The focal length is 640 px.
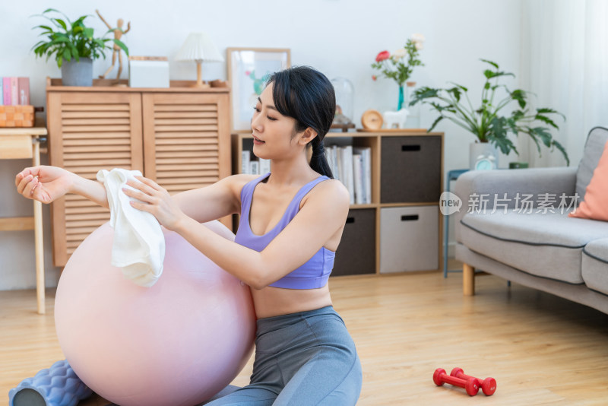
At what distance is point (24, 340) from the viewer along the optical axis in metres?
2.53

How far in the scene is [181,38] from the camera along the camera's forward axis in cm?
352

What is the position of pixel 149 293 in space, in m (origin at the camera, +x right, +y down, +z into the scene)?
(-0.36, 0.21, 1.49)

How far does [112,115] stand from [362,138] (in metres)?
1.45

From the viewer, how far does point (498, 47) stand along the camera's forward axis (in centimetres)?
412

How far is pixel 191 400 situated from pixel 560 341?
5.11ft

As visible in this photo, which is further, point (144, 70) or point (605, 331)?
point (144, 70)

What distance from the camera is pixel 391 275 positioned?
12.1 ft

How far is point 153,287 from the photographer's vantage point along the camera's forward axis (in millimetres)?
1495

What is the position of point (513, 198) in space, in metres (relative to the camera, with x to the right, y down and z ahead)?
(1.01, -0.02, 3.09)

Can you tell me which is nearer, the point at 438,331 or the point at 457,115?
the point at 438,331

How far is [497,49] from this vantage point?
4.12m

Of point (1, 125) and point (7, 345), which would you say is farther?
point (1, 125)

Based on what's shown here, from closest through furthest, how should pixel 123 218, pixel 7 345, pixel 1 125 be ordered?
pixel 123 218 < pixel 7 345 < pixel 1 125

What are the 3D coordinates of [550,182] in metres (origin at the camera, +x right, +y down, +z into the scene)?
(1.21, -0.10, 3.14)

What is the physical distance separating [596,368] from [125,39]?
9.00ft

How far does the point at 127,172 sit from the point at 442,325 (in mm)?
1713

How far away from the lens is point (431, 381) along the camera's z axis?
2092mm

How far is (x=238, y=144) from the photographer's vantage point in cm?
344

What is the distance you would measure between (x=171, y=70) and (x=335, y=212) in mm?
2297

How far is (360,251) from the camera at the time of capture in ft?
12.0

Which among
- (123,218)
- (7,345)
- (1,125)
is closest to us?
(123,218)

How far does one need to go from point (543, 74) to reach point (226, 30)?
1958 mm
